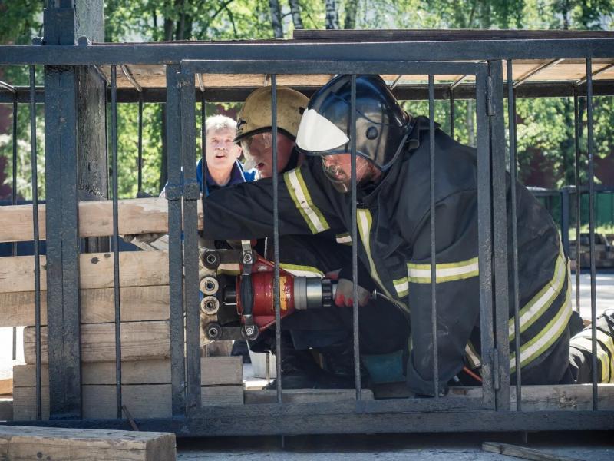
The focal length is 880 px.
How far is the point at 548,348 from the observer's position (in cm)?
386

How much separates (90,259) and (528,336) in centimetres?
191

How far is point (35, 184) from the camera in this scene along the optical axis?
3389 millimetres

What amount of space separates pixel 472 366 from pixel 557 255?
0.62 meters

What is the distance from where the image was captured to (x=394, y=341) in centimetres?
429

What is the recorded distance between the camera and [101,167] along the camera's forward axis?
4.33m

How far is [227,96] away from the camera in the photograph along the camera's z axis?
5277mm

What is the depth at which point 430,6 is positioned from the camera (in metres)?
20.3

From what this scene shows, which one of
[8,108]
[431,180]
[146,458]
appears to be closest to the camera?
[146,458]

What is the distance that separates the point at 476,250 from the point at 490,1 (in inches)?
696

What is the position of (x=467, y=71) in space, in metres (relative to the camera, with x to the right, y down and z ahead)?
(0.65, -0.64, 3.56)

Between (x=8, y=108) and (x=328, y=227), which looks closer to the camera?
(x=328, y=227)

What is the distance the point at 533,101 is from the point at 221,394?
1924 cm

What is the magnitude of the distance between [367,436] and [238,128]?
1812 mm

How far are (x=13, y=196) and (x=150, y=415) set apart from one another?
194cm

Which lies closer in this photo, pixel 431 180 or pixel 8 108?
pixel 431 180

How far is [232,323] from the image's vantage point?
13.2 feet

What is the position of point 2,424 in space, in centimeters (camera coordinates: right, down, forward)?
(-123, 78, 356)

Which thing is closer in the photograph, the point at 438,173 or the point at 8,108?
the point at 438,173

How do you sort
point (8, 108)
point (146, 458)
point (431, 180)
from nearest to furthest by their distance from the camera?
point (146, 458) < point (431, 180) < point (8, 108)

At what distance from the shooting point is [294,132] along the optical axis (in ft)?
15.2

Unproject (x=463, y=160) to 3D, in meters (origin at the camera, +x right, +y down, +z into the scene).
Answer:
(0.67, -0.30, 3.77)

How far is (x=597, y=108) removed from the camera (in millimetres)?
25297
